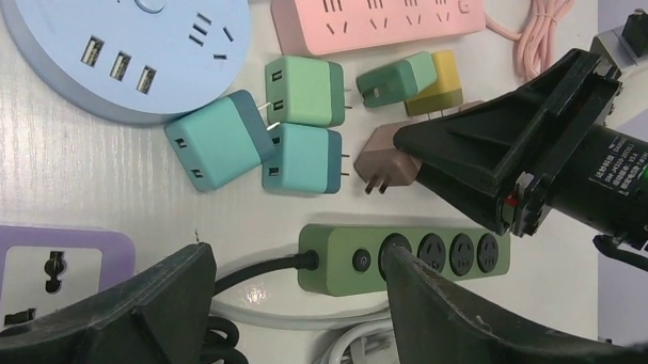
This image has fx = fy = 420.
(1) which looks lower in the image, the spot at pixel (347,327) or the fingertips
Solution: the spot at pixel (347,327)
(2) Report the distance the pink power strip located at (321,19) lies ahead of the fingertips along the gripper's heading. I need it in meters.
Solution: 0.171 meters
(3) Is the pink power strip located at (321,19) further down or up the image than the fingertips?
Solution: up
